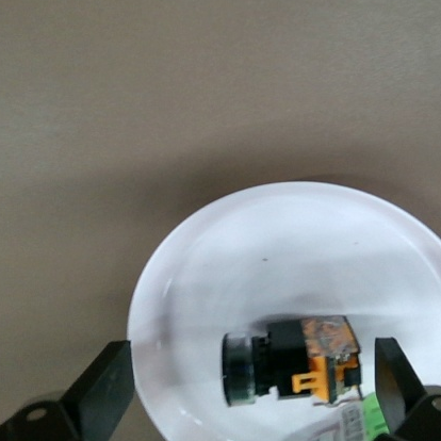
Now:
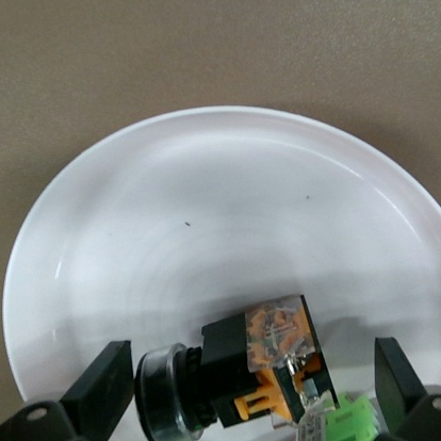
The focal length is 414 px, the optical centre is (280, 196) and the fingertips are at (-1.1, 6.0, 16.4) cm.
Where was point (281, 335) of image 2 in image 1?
[330, 338]
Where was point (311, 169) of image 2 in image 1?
[358, 224]
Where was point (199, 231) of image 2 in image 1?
[273, 265]
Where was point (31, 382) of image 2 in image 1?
[139, 355]
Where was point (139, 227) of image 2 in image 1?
[228, 260]
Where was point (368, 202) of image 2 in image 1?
[398, 248]
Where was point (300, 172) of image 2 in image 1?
[350, 225]
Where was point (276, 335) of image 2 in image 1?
[326, 338]
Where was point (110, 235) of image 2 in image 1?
[206, 264]
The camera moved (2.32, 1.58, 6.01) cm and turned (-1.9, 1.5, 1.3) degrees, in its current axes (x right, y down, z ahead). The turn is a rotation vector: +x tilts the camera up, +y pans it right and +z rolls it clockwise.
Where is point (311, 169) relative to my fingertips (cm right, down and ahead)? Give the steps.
In image 1: (358, 224)
Lens distortion: small
With the camera's turn undone = (358, 224) rotated by (1.9, -1.5, -1.3) degrees = (347, 208)
Disparity in y = 208 − 169 = 39 px
Pixels from centre = 208 − 196 = 12 px
Depth = (focal length × move down − pixels from centre × move ahead) / disparity = (414 × 1.58 − 12 × 6.01) / 39 = (654.12 − 72.12) / 39 = 582 / 39 = 14.9 cm
Right of the camera = (x − centre x) × depth / focal length = (311 − 280) × 14.9 / 414 = 1.1 cm
Down from the camera = (y − centre y) × depth / focal length = (169 − 196) × 14.9 / 414 = -1.0 cm
From the fingertips = (right, down, depth) − fingertips = (1.1, -1.0, 14.9) − (-1.1, 6.0, 16.4) = (2.2, -7.0, -1.5) cm
Between the fingers? no
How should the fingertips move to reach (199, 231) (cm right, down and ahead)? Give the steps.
In image 1: (273, 265)
Lens distortion: small
With the camera's turn undone = (273, 265) rotated by (1.9, -1.5, -1.3) degrees = (264, 251)
Disparity in x = 264 − 199 = 65 px
Pixels from centre = 264 − 280 = -16 px
Depth = (focal length × move right − pixels from centre × move ahead) / disparity = (414 × 2.32 − (-16) × 6.01) / 65 = (960.48 − (-96.16)) / 65 = 1056.64 / 65 = 16.3 cm
Right of the camera = (x − centre x) × depth / focal length = (199 − 280) × 16.3 / 414 = -3.2 cm
Down from the camera = (y − centre y) × depth / focal length = (231 − 196) × 16.3 / 414 = 1.4 cm
From the fingertips = (right, down, depth) − fingertips = (-3.2, 1.4, 16.3) − (-1.1, 6.0, 16.4) = (-2.1, -4.6, -0.1) cm
Between the fingers? no
